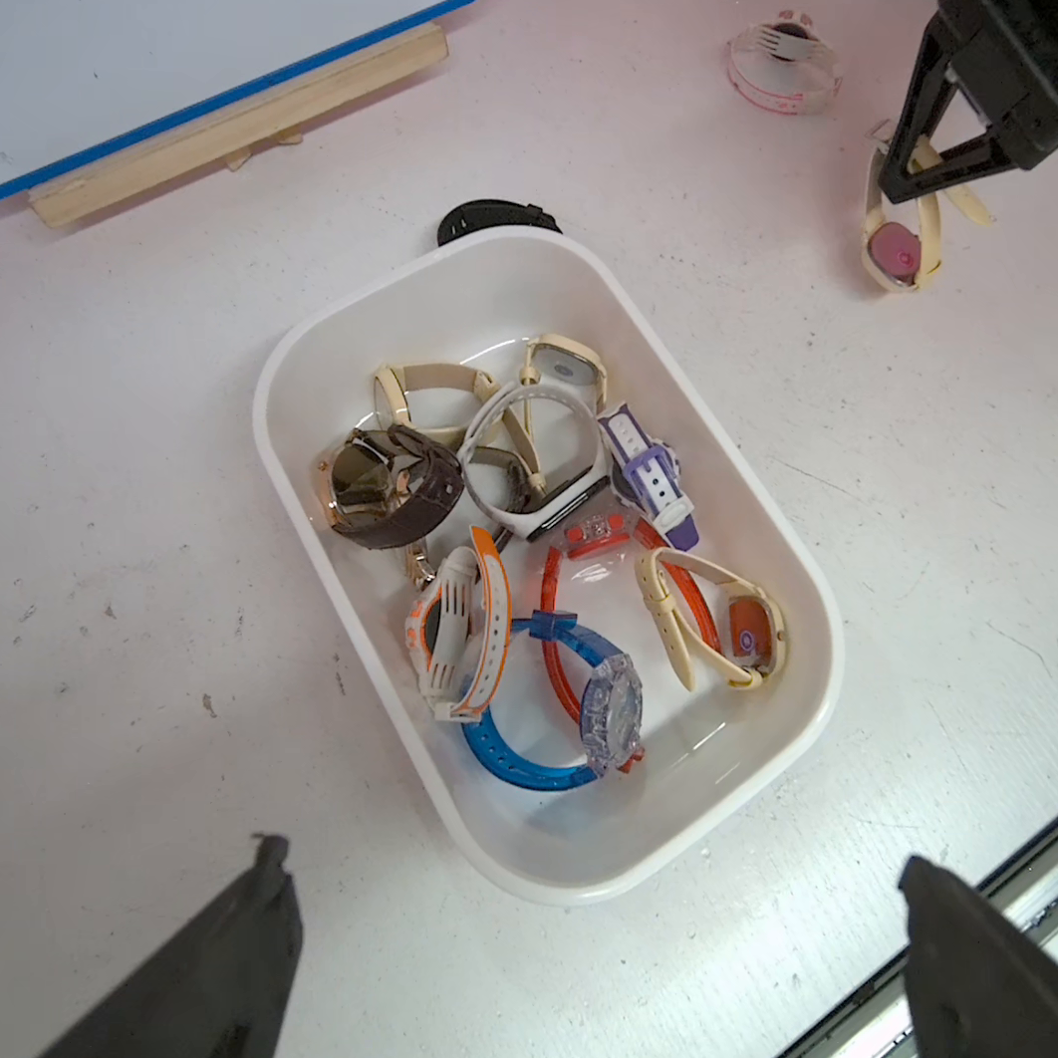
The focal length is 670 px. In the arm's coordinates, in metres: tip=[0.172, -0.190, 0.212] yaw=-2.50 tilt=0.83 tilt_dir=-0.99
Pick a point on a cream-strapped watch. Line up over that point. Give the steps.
Cream-strapped watch: pixel (750, 664)
Where the gripper would land: (560, 836)
Offset right in the picture ≈ 0.083 m
Offset up in the picture ≈ 0.066 m
Picture right, in the arm's axes = (cos(yaw), sin(yaw)) = (cos(-2.50), sin(-2.50)) = (-0.801, -0.598)
Picture up, in the arm's axes = (-sin(yaw), cos(yaw)) = (0.598, -0.801)
Move = offset right * picture right + offset up * picture up = 0.083 * (-0.801, -0.598) + 0.066 * (0.598, -0.801) = (-0.027, -0.103) m
New position = tip + move = (0.172, -0.190) + (-0.027, -0.103) = (0.145, -0.293) m
Length of the move = sqrt((-0.027)^2 + (-0.103)^2) = 0.106 m
Lined up to begin with (within 0.02 m)? 0.106 >= 0.02, so no
